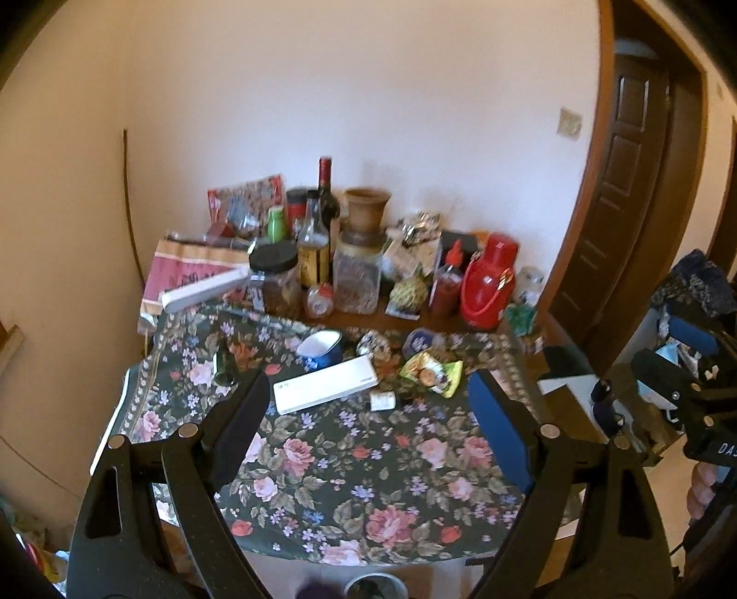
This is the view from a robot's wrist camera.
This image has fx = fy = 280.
What's the length of the vector from the crumpled yellow-green wrapper at 430,371 to the spot at 263,152, in cm? A rough figure will do. -> 69 cm
Point to a floral cloth. -> 349,479
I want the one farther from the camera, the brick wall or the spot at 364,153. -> not in view
Which sits closer to the camera, the spot at 598,215 or the spot at 221,368, in this frame? -> the spot at 221,368
